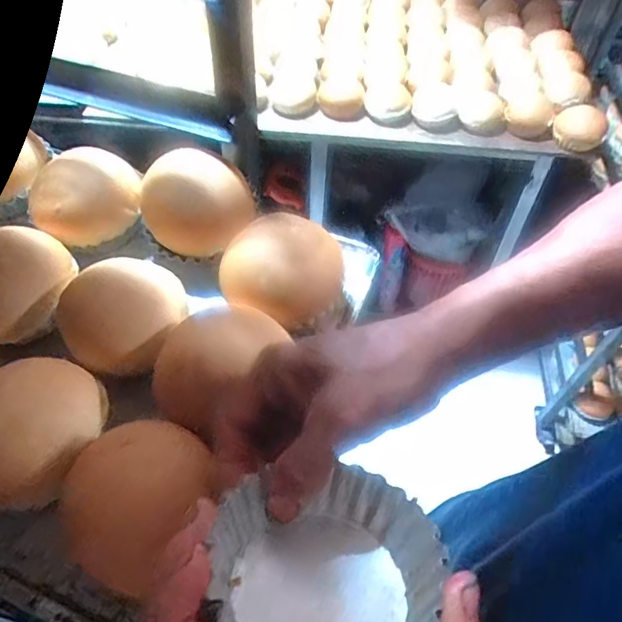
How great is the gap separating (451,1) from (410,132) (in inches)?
16.50

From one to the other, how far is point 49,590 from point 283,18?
4.045 feet

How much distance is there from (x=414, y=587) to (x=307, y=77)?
1023mm

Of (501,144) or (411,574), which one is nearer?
(411,574)

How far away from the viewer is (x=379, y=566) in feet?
0.778

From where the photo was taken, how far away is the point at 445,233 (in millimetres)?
1325

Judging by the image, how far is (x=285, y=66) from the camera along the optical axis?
3.595 ft

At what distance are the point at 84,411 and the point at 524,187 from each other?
3.589 ft

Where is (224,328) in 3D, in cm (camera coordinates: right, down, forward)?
(-5.5, 1.1, 32.0)

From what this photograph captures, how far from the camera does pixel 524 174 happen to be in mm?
1082

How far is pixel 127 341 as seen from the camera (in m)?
0.350

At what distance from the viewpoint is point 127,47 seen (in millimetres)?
1247

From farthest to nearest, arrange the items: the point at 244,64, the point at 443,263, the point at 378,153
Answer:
1. the point at 443,263
2. the point at 378,153
3. the point at 244,64

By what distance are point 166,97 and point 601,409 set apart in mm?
1208

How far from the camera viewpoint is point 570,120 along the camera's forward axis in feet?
3.236

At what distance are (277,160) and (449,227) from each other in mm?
470

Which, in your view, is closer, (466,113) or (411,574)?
(411,574)

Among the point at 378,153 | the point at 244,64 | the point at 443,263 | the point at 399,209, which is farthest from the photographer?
the point at 443,263

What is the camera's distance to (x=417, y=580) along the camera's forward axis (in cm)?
22.0

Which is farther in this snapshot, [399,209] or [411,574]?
[399,209]

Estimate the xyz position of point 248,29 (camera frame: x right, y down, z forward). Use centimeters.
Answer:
(-4.6, -20.4, 36.5)

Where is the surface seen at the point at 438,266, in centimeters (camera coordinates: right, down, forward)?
(36.6, -12.8, 145.1)

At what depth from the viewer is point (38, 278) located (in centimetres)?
37.2
